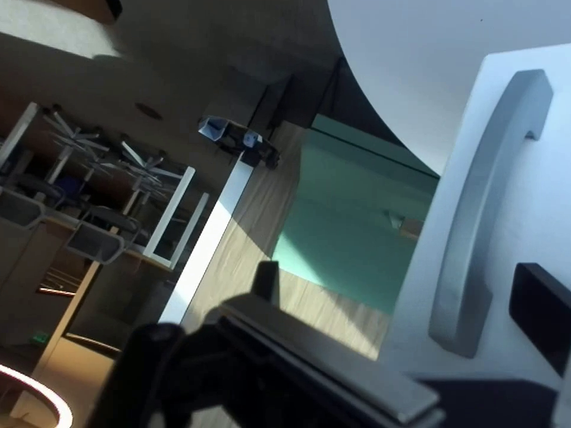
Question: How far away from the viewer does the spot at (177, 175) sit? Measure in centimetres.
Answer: 479.0 centimetres

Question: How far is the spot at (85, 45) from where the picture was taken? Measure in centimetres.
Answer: 285.5 centimetres

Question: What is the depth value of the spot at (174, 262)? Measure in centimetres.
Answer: 523.0 centimetres

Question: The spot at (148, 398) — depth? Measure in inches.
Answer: 3.3 inches

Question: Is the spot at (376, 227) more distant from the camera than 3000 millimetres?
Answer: No

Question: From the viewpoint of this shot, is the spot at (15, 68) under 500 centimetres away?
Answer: Yes

